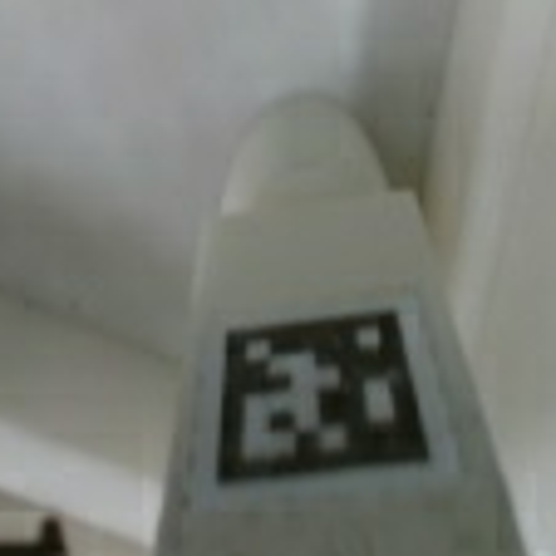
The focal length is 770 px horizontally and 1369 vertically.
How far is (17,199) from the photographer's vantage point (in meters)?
0.140

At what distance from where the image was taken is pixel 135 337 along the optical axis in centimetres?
14.6

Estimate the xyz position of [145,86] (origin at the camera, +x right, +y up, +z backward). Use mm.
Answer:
(-24, 19, -137)

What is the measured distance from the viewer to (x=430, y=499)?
69 millimetres

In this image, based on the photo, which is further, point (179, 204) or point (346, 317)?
point (179, 204)

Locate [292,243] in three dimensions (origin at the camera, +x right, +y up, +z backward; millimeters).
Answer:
(2, 3, -105)

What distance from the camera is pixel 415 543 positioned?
2.53 inches

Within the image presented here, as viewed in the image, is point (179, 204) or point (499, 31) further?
point (179, 204)

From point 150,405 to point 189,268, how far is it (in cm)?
1.6

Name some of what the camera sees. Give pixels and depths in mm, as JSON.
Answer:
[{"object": "leg", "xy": [327, 386], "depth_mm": 83}]

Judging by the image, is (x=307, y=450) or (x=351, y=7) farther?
(x=351, y=7)

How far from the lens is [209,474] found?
76mm

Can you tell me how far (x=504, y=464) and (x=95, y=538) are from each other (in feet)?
0.214

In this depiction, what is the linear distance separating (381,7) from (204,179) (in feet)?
0.118

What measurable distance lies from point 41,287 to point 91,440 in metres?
0.026

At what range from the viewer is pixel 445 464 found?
0.073 metres

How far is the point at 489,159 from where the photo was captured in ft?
0.376

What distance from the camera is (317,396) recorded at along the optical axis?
8.2cm
